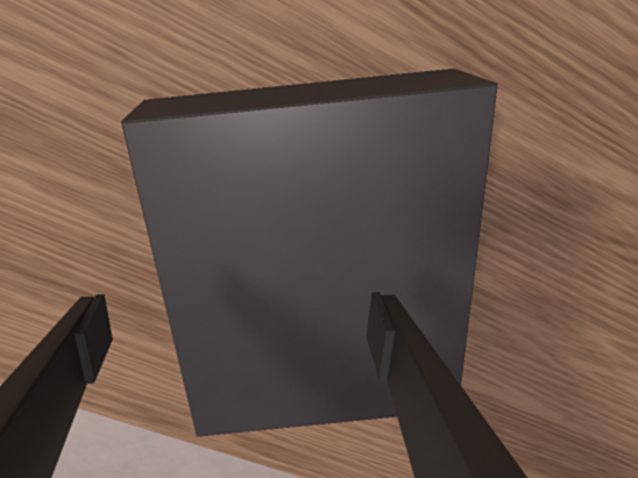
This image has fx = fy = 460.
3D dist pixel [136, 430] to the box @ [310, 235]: 46.6 inches
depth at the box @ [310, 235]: 6.8 inches
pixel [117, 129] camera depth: 7.1 inches
